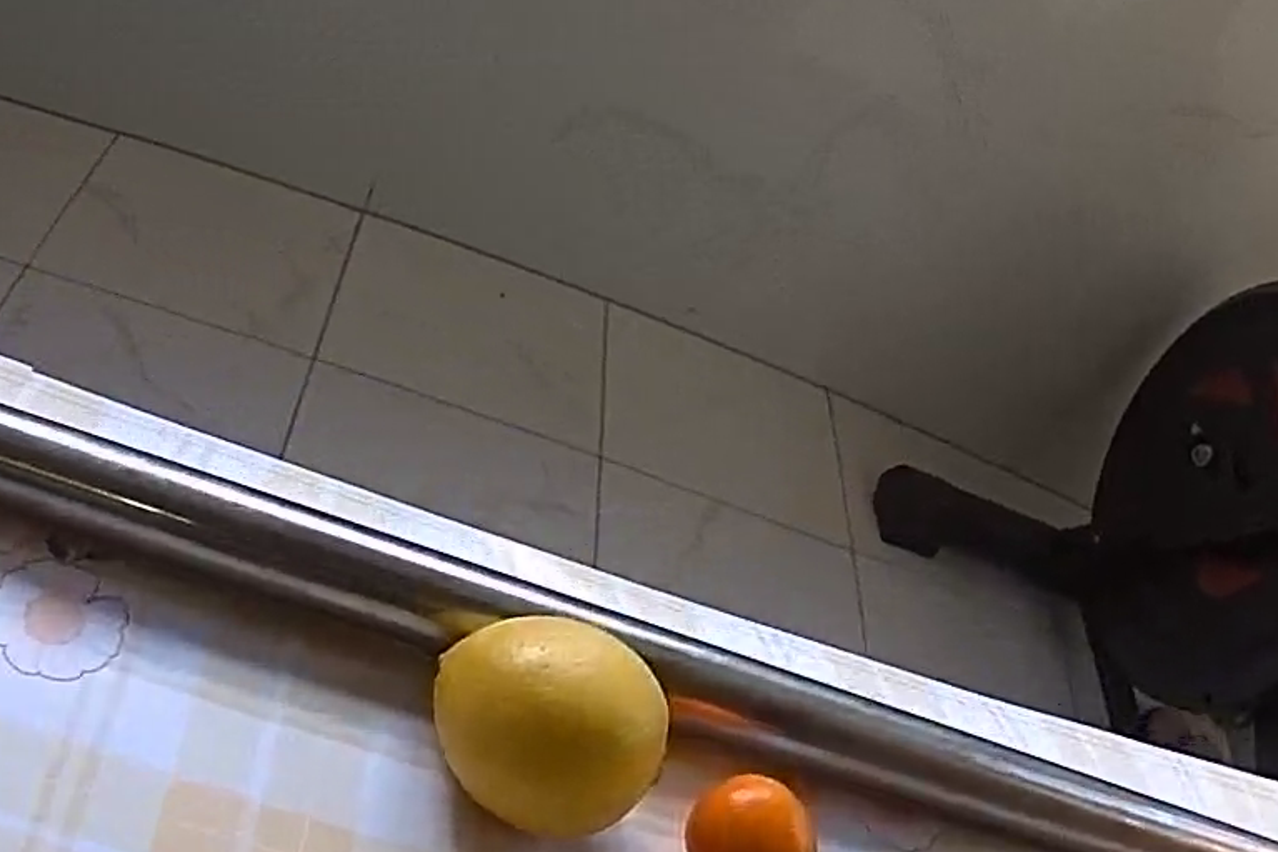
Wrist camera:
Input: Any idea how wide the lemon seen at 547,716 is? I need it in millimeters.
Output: 59 mm
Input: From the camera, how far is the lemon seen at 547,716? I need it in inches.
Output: Approximately 12.0 in.
